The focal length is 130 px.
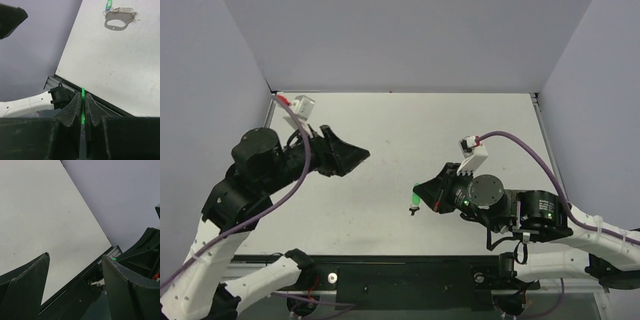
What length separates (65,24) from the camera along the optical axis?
2.572 ft

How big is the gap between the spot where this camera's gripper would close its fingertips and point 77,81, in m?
0.508

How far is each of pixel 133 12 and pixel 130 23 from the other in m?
0.046

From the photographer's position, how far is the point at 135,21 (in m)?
0.508

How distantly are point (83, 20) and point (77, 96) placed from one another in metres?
0.682

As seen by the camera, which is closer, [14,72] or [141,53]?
[141,53]

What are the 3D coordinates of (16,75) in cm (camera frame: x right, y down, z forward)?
(-32.8, -2.2, 69.3)

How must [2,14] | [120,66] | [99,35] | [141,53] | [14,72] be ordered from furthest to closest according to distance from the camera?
[14,72], [99,35], [120,66], [141,53], [2,14]

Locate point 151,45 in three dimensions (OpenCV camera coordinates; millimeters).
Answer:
(252, -123, 449)

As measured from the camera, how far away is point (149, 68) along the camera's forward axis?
0.439 metres

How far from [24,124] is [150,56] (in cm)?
49.5

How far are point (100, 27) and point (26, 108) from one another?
485 mm

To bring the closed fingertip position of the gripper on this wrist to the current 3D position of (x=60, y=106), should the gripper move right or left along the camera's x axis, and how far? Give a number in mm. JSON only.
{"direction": "left", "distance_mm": 79}

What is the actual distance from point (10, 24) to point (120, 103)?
0.417 metres

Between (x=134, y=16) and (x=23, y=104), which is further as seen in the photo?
(x=134, y=16)

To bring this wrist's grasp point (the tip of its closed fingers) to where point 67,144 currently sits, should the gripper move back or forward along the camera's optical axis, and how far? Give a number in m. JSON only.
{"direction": "back", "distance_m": 0.094}

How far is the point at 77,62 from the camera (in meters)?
0.686

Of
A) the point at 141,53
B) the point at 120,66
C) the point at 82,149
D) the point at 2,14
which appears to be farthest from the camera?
the point at 82,149

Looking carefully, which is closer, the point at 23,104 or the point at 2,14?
the point at 2,14

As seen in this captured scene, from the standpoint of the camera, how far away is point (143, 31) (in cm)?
47.9

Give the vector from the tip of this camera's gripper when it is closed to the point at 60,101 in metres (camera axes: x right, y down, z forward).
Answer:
(-0.078, 0.063, 0.357)

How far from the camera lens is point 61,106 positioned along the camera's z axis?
1.745 ft

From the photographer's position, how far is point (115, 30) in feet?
1.844

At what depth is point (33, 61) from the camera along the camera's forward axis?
28.60 inches

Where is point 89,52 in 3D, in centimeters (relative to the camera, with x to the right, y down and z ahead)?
(4.9, -13.3, 64.0)

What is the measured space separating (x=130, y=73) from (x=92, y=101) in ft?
1.344

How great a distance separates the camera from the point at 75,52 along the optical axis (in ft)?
2.336
